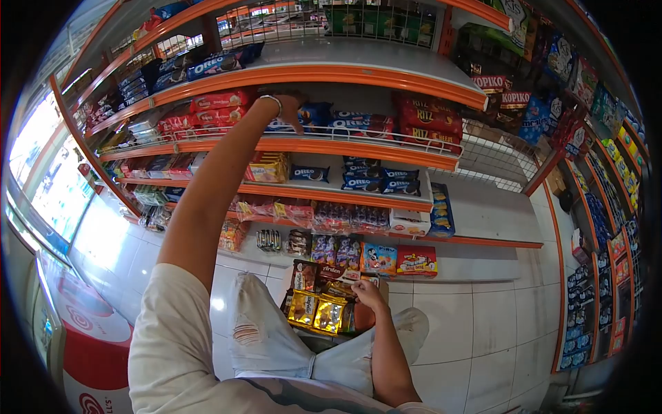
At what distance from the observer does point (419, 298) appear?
3.322 ft

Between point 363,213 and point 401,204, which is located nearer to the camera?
point 401,204

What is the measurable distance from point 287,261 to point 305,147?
2.119 feet

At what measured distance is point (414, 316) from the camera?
0.56 meters

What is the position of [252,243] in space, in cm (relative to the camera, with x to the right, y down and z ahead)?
(-42.3, 16.8, 107.9)

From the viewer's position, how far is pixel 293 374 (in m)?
0.40

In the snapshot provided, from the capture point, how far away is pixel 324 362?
1.408 ft

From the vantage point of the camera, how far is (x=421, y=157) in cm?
50.1

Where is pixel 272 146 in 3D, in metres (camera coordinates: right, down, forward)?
(-0.152, -0.172, 0.518)

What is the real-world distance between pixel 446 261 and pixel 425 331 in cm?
54.7

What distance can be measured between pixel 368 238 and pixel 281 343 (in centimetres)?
71.1

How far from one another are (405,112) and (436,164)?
0.16 meters

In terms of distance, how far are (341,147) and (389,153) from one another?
4.86 inches

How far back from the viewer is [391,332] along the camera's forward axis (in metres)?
0.47

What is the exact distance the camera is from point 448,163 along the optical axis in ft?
1.62

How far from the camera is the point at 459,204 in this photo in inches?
35.50

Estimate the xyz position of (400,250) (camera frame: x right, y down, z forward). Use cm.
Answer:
(34.5, 18.7, 99.8)

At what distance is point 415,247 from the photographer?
1.01 meters

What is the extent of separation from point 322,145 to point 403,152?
207 mm
